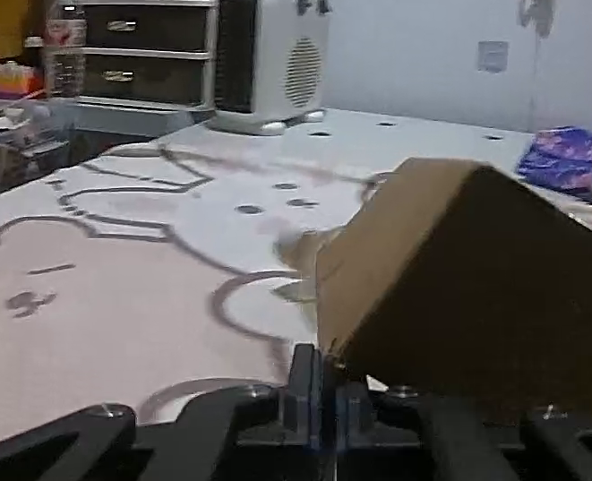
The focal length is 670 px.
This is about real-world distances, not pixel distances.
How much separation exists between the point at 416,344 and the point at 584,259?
3.3 centimetres

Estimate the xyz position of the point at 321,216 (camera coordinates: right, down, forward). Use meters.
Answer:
(0.023, -0.023, 0.629)

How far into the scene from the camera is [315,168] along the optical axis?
2.461ft

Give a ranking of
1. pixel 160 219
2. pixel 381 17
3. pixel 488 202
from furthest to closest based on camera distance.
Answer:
pixel 381 17, pixel 160 219, pixel 488 202

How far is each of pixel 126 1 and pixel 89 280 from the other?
0.806 m

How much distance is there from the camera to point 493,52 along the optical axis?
3.772 feet

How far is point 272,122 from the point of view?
3.274 ft

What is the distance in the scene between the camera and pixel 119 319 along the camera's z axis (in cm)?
41.4

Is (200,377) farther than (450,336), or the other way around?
(200,377)

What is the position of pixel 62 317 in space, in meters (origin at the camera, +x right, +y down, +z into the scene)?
(-0.150, 0.050, 0.410)

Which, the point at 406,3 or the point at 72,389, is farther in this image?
the point at 406,3

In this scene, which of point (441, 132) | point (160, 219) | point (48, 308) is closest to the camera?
point (48, 308)

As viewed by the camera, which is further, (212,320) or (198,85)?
(198,85)

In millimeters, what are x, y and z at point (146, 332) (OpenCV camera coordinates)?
(-92, 57, 402)

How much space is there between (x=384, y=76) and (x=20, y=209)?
0.812 metres

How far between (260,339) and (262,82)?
0.623 metres

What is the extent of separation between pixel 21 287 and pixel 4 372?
11.6 cm

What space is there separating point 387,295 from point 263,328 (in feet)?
1.034

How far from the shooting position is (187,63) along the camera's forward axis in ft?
3.656

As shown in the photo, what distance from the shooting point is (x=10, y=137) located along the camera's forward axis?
955mm

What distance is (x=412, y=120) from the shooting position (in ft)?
3.834

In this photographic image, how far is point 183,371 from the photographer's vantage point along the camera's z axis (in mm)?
363

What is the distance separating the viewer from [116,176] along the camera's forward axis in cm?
71.6
